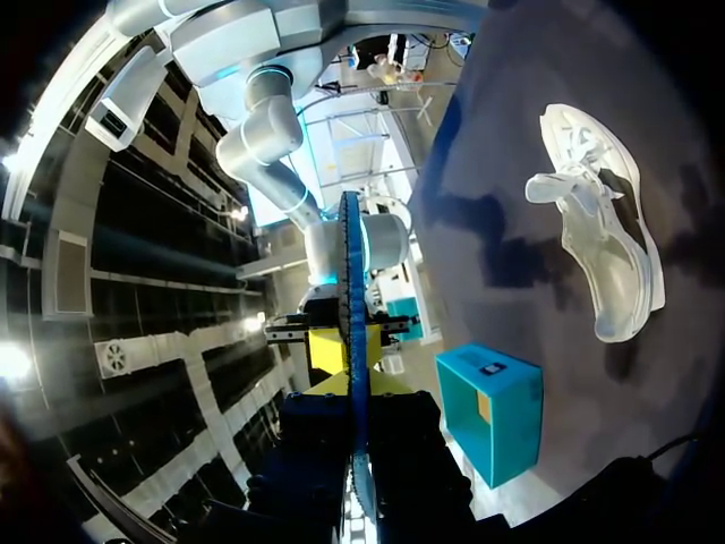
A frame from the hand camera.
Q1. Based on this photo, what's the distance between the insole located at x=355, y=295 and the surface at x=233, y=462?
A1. 6098 millimetres.

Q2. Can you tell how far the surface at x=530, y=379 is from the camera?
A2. 363 millimetres.

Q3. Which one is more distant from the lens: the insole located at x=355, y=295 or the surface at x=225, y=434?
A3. The surface at x=225, y=434.

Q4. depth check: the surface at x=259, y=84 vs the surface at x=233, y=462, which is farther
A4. The surface at x=233, y=462.

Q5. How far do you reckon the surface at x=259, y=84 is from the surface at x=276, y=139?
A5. 216 millimetres.

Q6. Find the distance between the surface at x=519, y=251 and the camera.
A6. 400 millimetres.

